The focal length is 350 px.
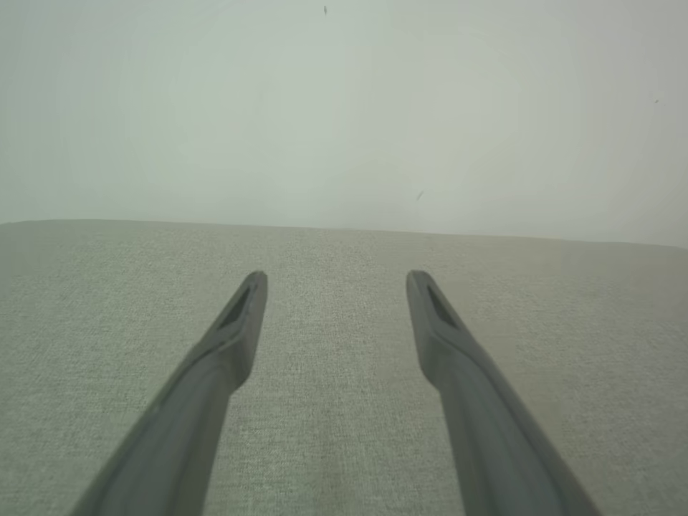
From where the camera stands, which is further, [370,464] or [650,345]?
[650,345]

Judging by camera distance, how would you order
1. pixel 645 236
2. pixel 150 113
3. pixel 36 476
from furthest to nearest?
pixel 645 236 > pixel 150 113 > pixel 36 476

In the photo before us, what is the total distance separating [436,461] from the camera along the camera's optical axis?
0.581 ft

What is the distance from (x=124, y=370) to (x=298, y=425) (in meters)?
0.113

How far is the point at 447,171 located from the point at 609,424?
0.457 meters

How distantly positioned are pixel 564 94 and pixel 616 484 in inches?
22.56

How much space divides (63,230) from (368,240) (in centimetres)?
33.6

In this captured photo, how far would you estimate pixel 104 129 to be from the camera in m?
0.490

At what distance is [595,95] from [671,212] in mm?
329

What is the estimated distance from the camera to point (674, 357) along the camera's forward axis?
26.8 centimetres

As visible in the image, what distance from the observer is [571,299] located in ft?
1.060

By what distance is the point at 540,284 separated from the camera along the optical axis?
34.4cm

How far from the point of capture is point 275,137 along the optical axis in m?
0.530

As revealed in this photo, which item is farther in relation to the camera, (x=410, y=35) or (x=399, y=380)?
(x=410, y=35)

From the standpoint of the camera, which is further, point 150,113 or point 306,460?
point 150,113

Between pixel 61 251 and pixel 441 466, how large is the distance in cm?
36.9

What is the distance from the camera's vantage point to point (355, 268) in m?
0.332

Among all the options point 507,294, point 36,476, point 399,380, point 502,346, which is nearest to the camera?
point 36,476

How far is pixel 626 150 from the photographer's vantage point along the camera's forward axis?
0.615m

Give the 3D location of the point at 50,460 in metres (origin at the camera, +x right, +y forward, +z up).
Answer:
(-0.143, 0.153, -0.099)

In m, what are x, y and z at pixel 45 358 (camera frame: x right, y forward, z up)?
(-0.187, 0.201, -0.063)

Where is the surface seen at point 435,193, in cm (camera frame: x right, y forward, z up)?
(15.7, 60.6, 11.2)

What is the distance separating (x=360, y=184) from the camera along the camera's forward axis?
581mm
